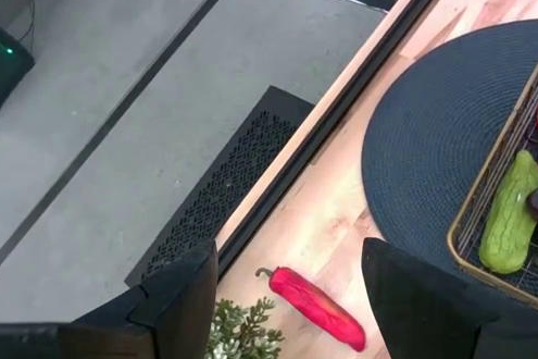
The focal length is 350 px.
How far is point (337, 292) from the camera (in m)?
0.411
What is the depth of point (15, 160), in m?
1.999
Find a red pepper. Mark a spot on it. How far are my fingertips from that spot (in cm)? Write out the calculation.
Where the fingertips would meet: at (289, 255), depth ~ 11.0 cm
Red pepper: at (316, 308), depth ~ 38.3 cm
Ahead = object depth - fingertip depth = 38.3 - 11.0 = 27.3 cm
Right of the fingertips ~ 5.5 cm
Down from the fingertips ~ 10.5 cm
Total distance = sqrt(ahead**2 + right**2 + down**2) = sqrt(27.3**2 + 5.5**2 + 10.5**2) = 29.8 cm
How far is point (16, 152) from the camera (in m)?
2.017
